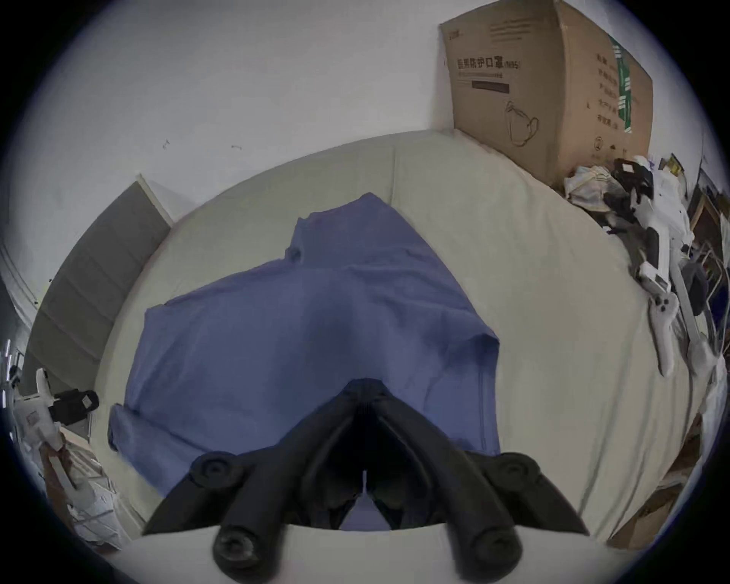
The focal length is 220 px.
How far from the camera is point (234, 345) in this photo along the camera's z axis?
0.251 meters

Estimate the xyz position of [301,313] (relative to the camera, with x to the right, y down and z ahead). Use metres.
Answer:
(-0.078, 0.027, 0.260)

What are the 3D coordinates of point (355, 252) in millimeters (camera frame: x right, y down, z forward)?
(-13, -57, 303)

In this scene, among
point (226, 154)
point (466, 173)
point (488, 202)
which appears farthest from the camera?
point (226, 154)

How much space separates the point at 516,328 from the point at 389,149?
63.1cm

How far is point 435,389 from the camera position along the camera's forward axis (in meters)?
0.180

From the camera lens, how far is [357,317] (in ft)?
0.787

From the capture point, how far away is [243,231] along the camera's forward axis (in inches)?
17.50

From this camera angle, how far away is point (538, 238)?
0.251m

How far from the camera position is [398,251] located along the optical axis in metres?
0.287

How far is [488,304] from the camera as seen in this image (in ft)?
0.697

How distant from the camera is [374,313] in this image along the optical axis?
0.236 meters

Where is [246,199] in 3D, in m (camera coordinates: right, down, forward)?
(-0.388, -0.307, 0.599)

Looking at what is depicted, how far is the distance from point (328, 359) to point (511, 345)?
0.191 m

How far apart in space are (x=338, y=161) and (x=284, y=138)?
1.127ft

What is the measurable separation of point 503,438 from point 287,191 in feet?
2.143

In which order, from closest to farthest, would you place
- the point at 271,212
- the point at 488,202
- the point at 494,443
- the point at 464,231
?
the point at 494,443, the point at 464,231, the point at 488,202, the point at 271,212

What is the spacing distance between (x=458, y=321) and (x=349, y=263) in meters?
0.160

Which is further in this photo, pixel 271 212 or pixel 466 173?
pixel 271 212

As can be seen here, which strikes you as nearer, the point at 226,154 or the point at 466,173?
the point at 466,173

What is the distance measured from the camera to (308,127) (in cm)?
67.6

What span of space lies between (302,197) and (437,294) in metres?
0.402

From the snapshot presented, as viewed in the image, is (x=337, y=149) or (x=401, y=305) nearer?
(x=401, y=305)
